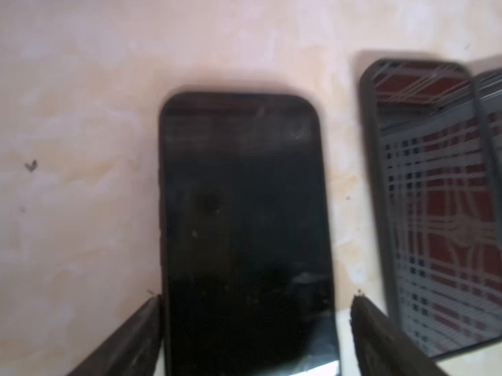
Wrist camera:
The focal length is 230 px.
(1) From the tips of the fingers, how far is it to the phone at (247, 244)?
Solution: approximately 0.025 m
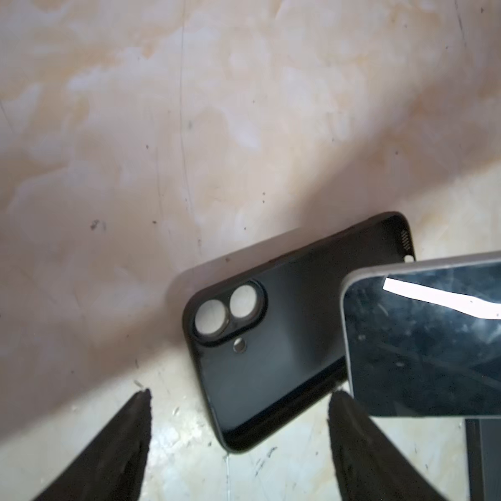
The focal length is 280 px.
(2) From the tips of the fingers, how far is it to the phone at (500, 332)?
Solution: approximately 0.103 m
